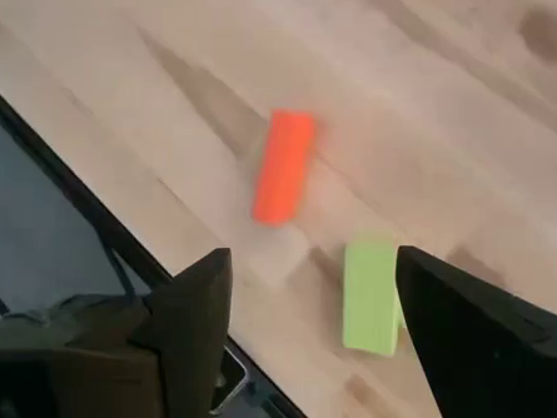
**Question:** Compute the lateral displacement of the lime green bar from the center of the fingertips. Give it in centimetres. Tell me briefly.
**Answer:** Probably 3.7 cm to the right.

**Question:** Compute the lateral displacement of the red-orange block from the center of the fingertips. Give it in centimetres. Tell me briefly.
**Answer:** Probably 1.0 cm to the left.

**Question:** In the gripper's own coordinates, how far up or down is the lime green bar from its approach axis? Give it in centimetres. Answer in a sentence.
**Answer:** Offset is 7.4 cm down.

**Question:** how far ahead of the gripper tips is the red-orange block along its axis
Give it in centimetres. Tell me briefly.
**Answer:** About 11.1 cm along the axis.

**Question:** What's the approach distance from the fingertips to the lime green bar? Give it in centimetres. Tell me briefly.
**Answer:** 9.2 cm ahead.

